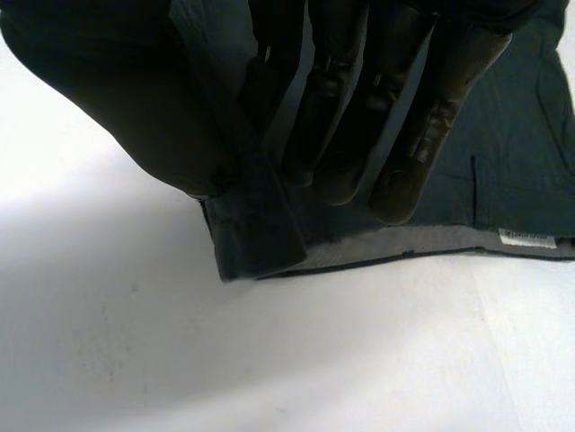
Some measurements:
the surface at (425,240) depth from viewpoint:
10 in.
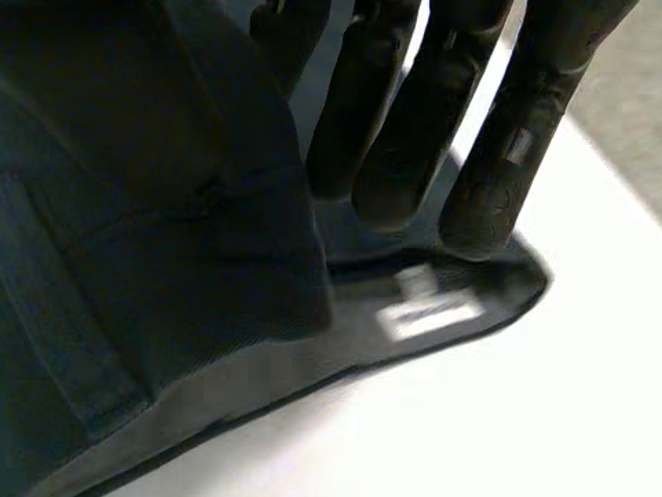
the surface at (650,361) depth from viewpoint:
15 in.
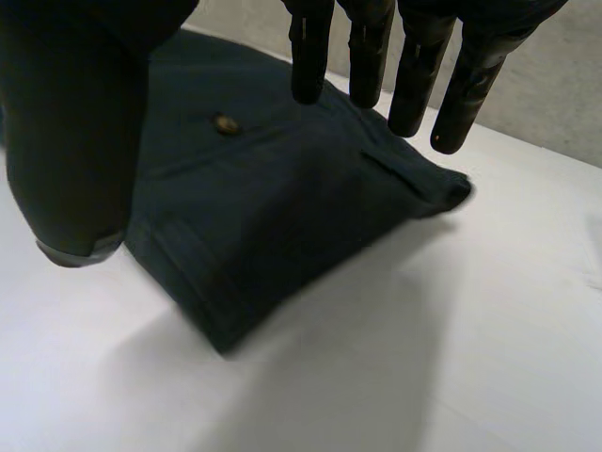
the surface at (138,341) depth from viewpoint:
6 in.
